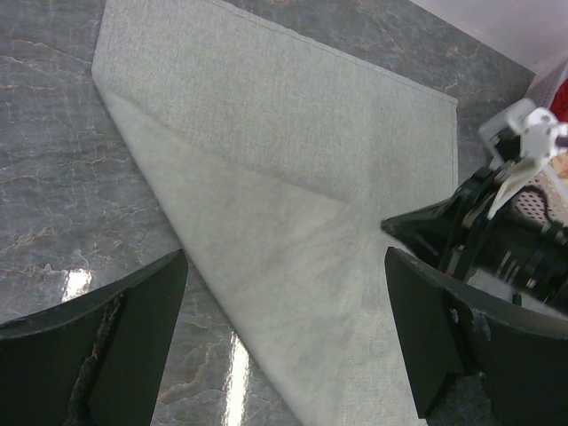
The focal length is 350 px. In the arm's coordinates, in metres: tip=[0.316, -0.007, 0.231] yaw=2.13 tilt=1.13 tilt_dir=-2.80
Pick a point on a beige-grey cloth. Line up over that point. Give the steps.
Beige-grey cloth: at (275, 145)
Spot straight below the gripper: (196, 275)
Error right in the image ≈ 0.080 m
Error up in the image ≈ 0.147 m
Image right, in the arm's axes = (cos(yaw), sin(yaw)) = (cos(2.13), sin(2.13)) = (-0.531, 0.848)
Image up, in the arm's axes = (-sin(yaw), cos(yaw)) = (-0.848, -0.531)
Move = error right × image right + error up × image up = 0.080 × (-0.531, 0.848) + 0.147 × (-0.848, -0.531) = (-0.167, -0.010) m
Target = tip + move = (0.316, -0.007) + (-0.167, -0.010) = (0.149, -0.017) m
Distance to move = √((-0.167)² + (-0.010)²) = 0.167 m
Lined up before moving (within 0.02 m)? 0.167 ≥ 0.02, so no
